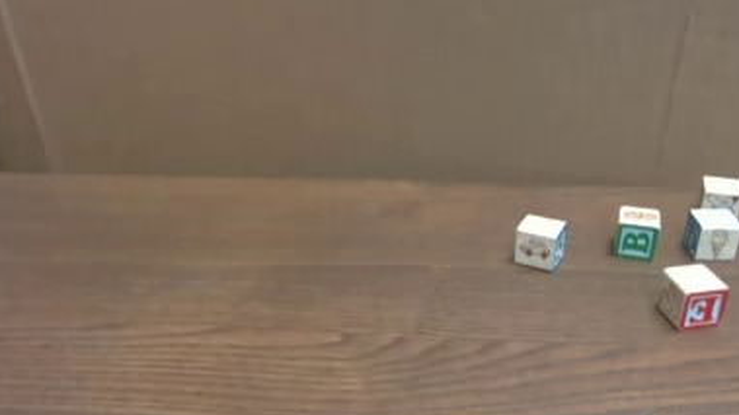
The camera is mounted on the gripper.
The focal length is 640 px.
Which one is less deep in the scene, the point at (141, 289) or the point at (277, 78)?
The point at (141, 289).
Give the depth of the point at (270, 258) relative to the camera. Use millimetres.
Around 506 millimetres.
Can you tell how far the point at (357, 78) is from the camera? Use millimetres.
Around 622 millimetres.
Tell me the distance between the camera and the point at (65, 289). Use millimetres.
Around 480 millimetres.
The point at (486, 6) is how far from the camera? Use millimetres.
Around 564 millimetres.
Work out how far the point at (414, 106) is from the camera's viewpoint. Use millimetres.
Around 619 millimetres.
